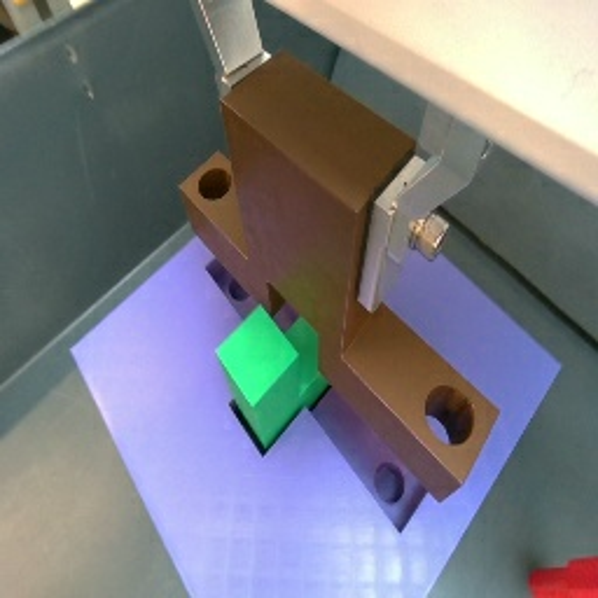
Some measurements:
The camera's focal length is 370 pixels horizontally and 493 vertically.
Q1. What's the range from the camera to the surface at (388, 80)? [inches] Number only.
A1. 14.0

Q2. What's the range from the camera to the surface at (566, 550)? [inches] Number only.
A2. 9.3

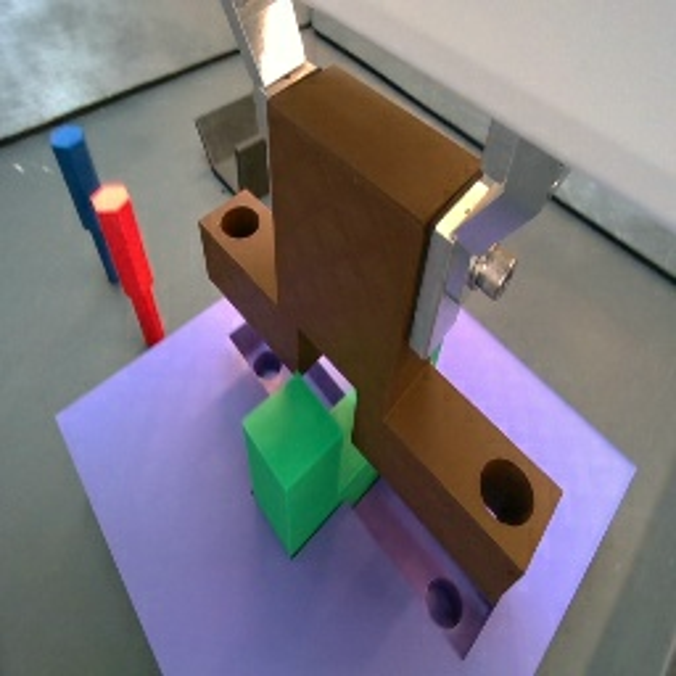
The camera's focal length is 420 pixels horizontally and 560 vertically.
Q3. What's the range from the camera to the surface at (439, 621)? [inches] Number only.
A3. 8.5

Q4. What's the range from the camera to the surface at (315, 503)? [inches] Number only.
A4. 7.2

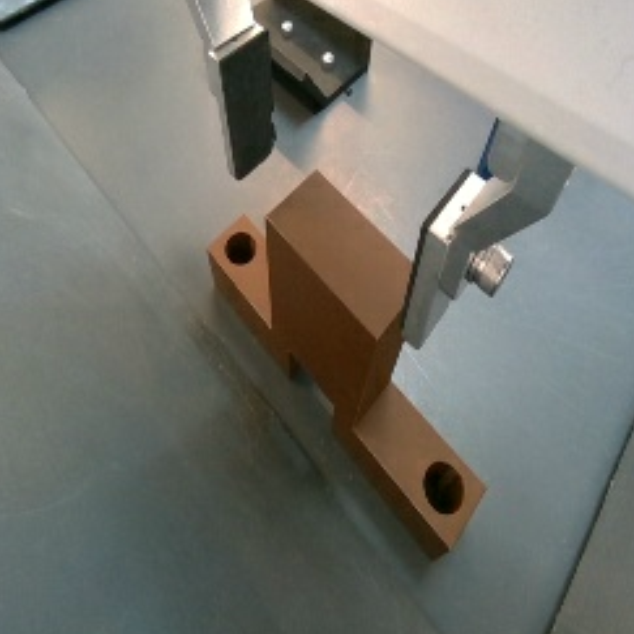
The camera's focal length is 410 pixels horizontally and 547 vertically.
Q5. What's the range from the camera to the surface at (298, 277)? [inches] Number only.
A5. 6.6

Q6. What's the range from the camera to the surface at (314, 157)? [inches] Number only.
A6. 12.6

